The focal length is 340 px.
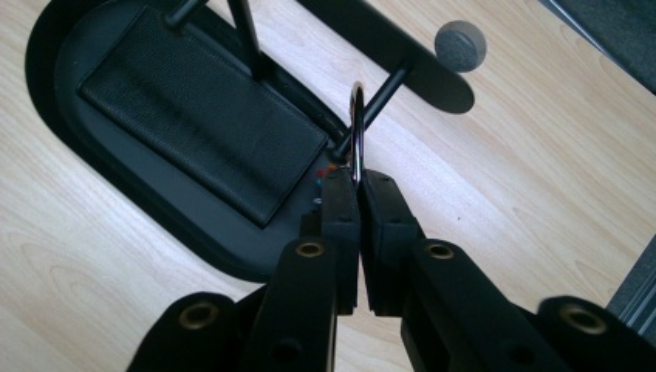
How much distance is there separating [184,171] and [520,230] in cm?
30.1

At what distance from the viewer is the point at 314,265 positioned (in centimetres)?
6.9

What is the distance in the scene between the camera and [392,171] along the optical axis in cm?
30.0

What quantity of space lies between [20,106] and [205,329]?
13.44 inches

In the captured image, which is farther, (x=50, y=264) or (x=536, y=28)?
(x=536, y=28)

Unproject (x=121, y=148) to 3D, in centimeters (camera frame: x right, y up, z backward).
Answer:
(-17.5, 3.2, -28.4)

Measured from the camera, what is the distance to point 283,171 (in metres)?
0.291

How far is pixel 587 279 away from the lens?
0.305m

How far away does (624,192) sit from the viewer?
0.313m

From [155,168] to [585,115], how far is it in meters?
0.394

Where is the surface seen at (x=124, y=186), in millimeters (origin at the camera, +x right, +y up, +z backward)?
(-171, -1, -283)

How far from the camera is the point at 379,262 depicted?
0.080m

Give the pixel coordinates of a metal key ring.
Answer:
(356, 117)

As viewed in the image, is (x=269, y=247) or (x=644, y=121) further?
(x=644, y=121)

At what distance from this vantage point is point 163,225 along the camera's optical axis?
11.15 inches

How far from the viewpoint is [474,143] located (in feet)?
1.007

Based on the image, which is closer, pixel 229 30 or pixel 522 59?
pixel 229 30

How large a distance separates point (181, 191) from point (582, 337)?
28.5cm
